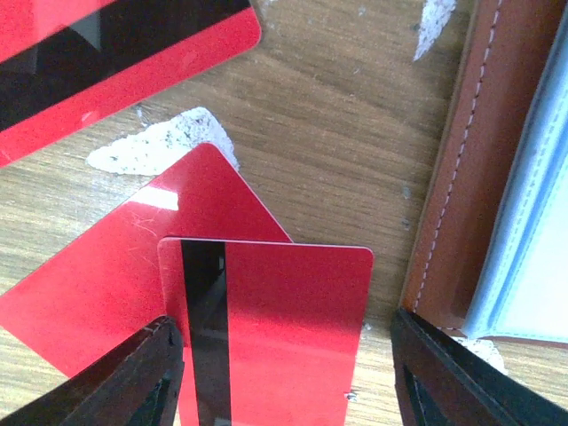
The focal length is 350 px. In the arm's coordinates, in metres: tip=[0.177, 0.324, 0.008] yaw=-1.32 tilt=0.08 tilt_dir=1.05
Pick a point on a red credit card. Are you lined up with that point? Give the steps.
Red credit card: at (80, 61)
Where the gripper would land: (287, 328)
Error right in the image ~ -0.041 m
Error up in the image ~ 0.069 m
Image right, in the arm's axes = (cos(yaw), sin(yaw)) = (cos(-1.32), sin(-1.32)) = (0.248, -0.969)
Image up, in the arm's axes = (-sin(yaw), cos(yaw)) = (0.969, 0.248)
Move = error right * image right + error up * image up = -0.041 * (0.248, -0.969) + 0.069 * (0.969, 0.248) = (0.057, 0.057) m
Goal = tip + move = (0.177, 0.324) + (0.057, 0.057) = (0.234, 0.381) m
Distance to move = sqrt(0.057**2 + 0.057**2) = 0.081 m
Lined up (within 0.02 m)? 0.081 >= 0.02, so no
